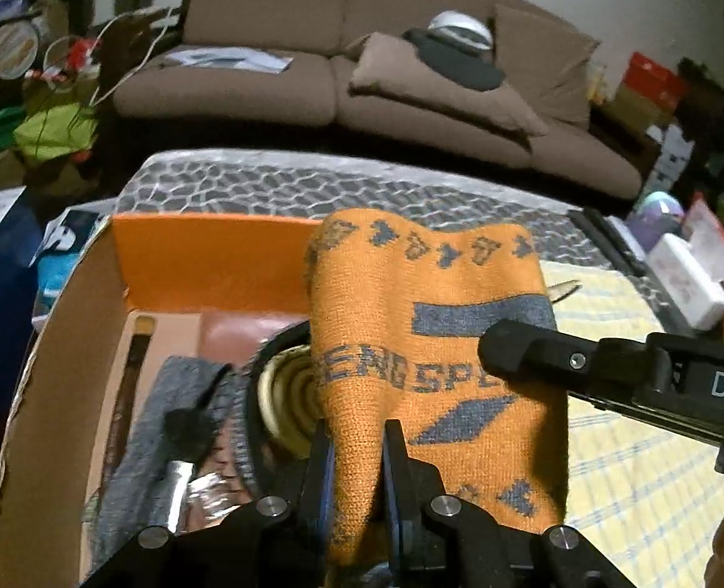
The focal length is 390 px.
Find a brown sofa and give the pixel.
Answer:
[360,55]

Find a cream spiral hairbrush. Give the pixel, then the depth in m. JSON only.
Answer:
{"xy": [285, 393], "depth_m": 0.222}

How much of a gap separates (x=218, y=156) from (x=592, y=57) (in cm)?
199.1

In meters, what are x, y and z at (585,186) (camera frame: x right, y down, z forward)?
(0.796, -0.403, 1.190)

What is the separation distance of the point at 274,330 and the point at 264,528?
236mm

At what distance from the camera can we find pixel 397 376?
0.407 feet

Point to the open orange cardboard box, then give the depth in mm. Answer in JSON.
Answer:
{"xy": [210, 255], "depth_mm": 263}

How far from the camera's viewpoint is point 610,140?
4.543ft

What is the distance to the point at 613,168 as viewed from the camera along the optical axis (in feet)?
3.921

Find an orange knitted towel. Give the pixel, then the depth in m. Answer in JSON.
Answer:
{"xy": [423, 330], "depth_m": 0.138}

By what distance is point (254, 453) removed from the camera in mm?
193

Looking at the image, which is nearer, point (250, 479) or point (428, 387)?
point (428, 387)

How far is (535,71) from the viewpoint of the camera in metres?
1.313

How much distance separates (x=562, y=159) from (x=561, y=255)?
2.627ft

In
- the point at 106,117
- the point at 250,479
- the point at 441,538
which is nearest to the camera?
the point at 441,538

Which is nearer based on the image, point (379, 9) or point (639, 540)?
point (639, 540)

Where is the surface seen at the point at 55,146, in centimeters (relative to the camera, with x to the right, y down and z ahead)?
(-89.7, -46.8, 81.9)

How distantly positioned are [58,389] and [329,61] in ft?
4.412

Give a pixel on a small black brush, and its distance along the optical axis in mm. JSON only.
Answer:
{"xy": [185, 424], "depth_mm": 189}

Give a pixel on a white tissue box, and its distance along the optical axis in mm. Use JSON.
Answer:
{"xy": [686, 280], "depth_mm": 484}

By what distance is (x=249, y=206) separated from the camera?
42.4 centimetres

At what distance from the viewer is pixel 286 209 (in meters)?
0.435

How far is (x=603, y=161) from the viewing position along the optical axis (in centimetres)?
118.1
